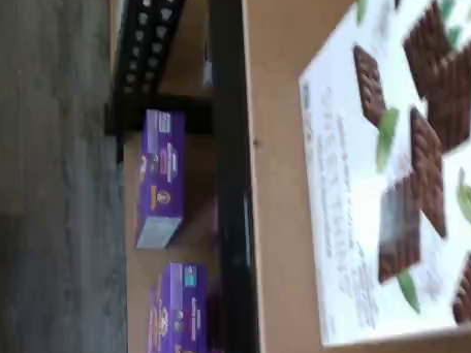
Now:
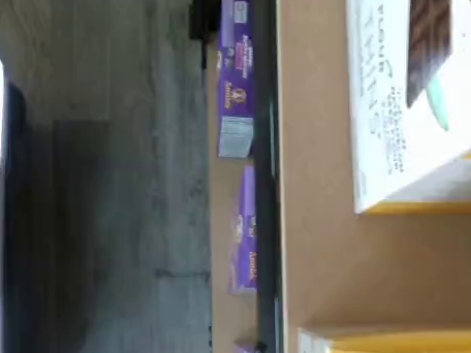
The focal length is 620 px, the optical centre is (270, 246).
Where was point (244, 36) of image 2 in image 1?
[168, 144]
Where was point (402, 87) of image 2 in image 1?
[373, 267]
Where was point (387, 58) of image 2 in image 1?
[357, 240]
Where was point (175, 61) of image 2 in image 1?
[89, 155]
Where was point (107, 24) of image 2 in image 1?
[21, 118]
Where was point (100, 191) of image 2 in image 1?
[11, 282]
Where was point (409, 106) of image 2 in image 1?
[381, 284]
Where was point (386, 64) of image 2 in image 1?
[357, 245]
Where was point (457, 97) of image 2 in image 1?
[427, 292]
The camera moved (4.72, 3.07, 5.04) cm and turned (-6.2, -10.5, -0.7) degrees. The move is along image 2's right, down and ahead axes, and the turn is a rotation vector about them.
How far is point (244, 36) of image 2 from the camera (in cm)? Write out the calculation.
Same point in image 1: (168, 144)
Lens distortion: small
Corrected for the turn = (168, 144) rotated by (6.2, 10.5, 0.7) degrees = (283, 75)
Shift in x = 283 - 244 = 39 px
Pixels from centre = 283 - 270 = 13 px
Depth = (focal length * move right - pixels from centre * move ahead) / shift = (620 * 4.72 - 13 * 5.04) / 39 = (2926.4 - 65.52) / 39 = 2860.88 / 39 = 73.4 cm
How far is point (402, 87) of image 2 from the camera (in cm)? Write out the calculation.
Same point in image 1: (373, 267)
Lens distortion: small
Corrected for the turn = (373, 267) rotated by (6.2, 10.5, 0.7) degrees = (495, 201)
Shift in y = 201 - 87 = 114 px
Pixels from centre = 201 - 246 = -45 px
Depth = (focal length * move down - pixels from centre * move ahead) / shift = (620 * 3.07 - (-45) * 5.04) / 114 = (1903.4 - (-226.8)) / 114 = 2130.2 / 114 = 18.7 cm
